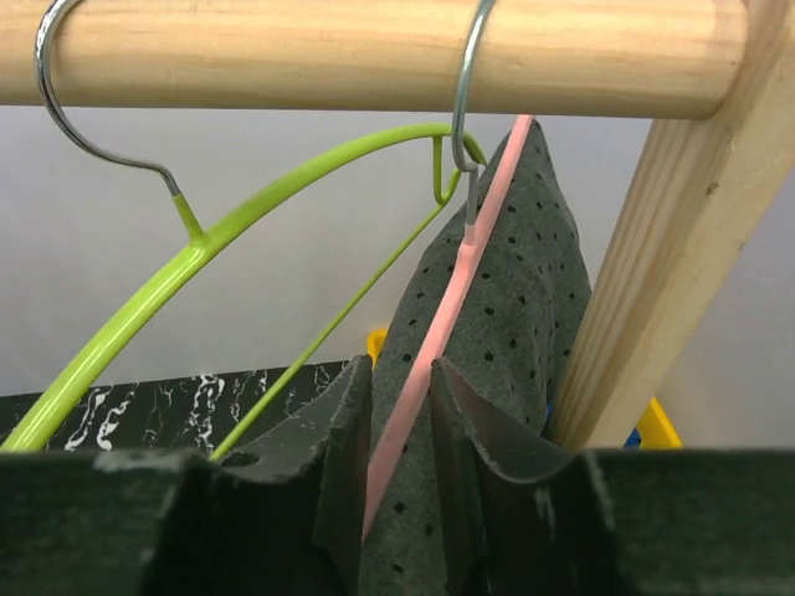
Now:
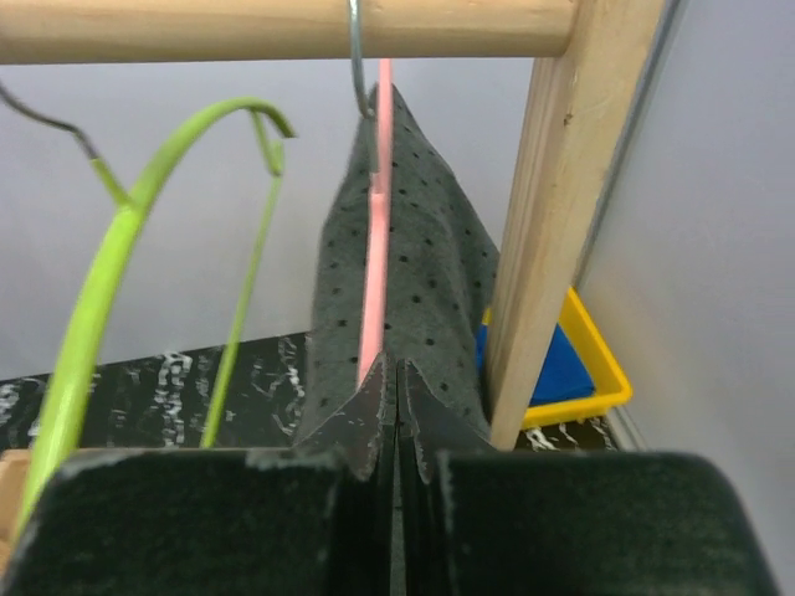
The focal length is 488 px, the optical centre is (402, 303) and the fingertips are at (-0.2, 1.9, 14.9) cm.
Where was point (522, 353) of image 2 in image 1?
[610, 422]
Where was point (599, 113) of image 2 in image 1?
[749, 184]
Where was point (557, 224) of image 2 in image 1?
[677, 294]
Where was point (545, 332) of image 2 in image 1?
[640, 404]
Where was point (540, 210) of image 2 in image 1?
[660, 279]
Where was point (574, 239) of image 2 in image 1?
[692, 312]
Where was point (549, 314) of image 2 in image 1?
[649, 386]
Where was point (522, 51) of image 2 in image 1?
[661, 113]
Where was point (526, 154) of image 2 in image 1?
[635, 216]
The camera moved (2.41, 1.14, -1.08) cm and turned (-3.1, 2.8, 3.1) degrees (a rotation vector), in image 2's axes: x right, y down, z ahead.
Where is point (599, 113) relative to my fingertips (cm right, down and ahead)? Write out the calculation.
In image 1: (749, 184)
Lens distortion: small
Corrected for the turn = (749, 184) rotated by (3.1, -2.8, -3.1) degrees = (712, 142)
Disparity in x = 712 - 599 = 113 px
Pixels from centre = 712 - 402 = 310 px
Depth = (focal length * move right - pixels from centre * move ahead) / disparity = (488 * 2.41 - 310 * (-1.08)) / 113 = (1176.08 - (-334.8)) / 113 = 1510.88 / 113 = 13.4 cm
Right of the camera = (x - centre x) * depth / focal length = (599 - 402) * 13.4 / 488 = 5.4 cm
Down from the camera = (y - centre y) * depth / focal length = (113 - 303) * 13.4 / 488 = -5.2 cm
Offset = (right, down, depth) - fingertips = (5.4, -5.2, 13.4) - (-0.2, 1.9, 14.9) = (5.6, -7.1, -1.5) cm
If I closed now, would that point be between the fingertips? no
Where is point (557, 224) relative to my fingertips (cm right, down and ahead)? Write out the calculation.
In image 1: (677, 294)
Lens distortion: small
Corrected for the turn = (677, 294) rotated by (3.1, -2.8, -3.1) degrees = (646, 254)
Disparity in x = 646 - 557 = 89 px
Pixels from centre = 646 - 402 = 244 px
Depth = (focal length * move right - pixels from centre * move ahead) / disparity = (488 * 2.41 - 244 * (-1.08)) / 89 = (1176.08 - (-263.52)) / 89 = 1439.6 / 89 = 16.2 cm
Right of the camera = (x - centre x) * depth / focal length = (557 - 402) * 16.2 / 488 = 5.1 cm
Down from the camera = (y - centre y) * depth / focal length = (224 - 303) * 16.2 / 488 = -2.6 cm
Offset = (right, down, depth) - fingertips = (5.1, -2.6, 16.2) - (-0.2, 1.9, 14.9) = (5.3, -4.5, 1.3) cm
If I closed now, would that point be between the fingertips? no
